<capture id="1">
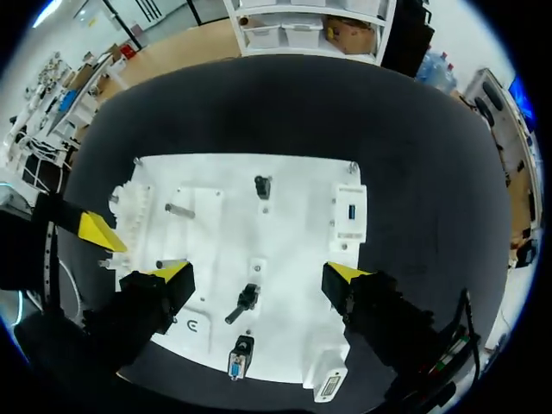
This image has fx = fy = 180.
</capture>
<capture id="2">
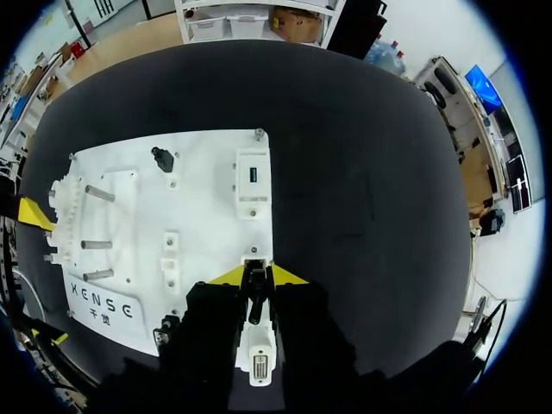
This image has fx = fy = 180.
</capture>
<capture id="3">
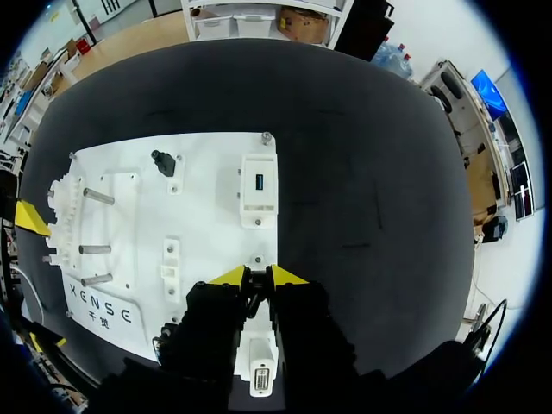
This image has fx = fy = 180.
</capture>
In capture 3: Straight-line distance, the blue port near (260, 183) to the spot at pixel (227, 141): 6.1 cm.
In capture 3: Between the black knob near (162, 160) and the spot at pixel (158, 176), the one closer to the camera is the black knob near (162, 160).
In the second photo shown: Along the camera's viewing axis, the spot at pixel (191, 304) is 6.5 cm out.
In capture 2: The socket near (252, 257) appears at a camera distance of 15.0 cm.
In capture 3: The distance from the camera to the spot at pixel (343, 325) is 14.6 cm.
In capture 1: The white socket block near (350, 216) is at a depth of 13.6 cm.
